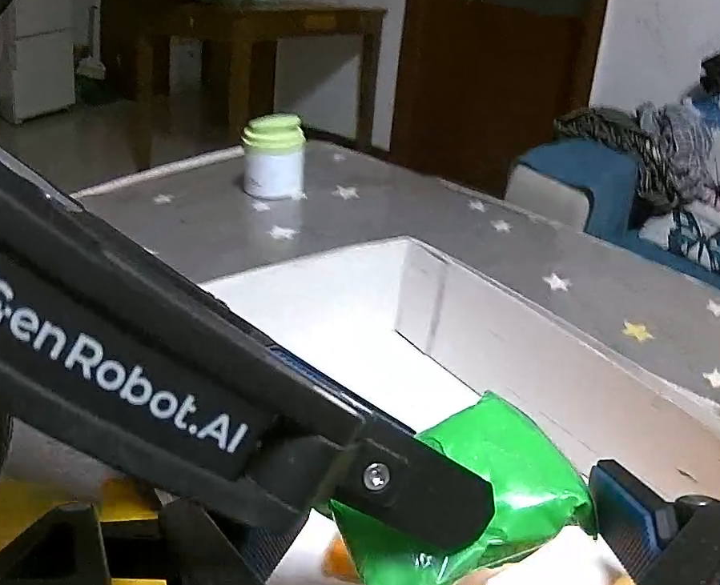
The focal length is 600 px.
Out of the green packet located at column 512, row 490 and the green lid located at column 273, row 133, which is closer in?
green packet
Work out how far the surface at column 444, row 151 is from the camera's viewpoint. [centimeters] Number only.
258.2
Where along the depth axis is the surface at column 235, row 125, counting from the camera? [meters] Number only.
2.055
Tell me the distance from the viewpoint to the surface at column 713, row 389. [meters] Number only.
0.345
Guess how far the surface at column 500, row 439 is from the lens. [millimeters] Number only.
133
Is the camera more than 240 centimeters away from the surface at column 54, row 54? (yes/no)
yes
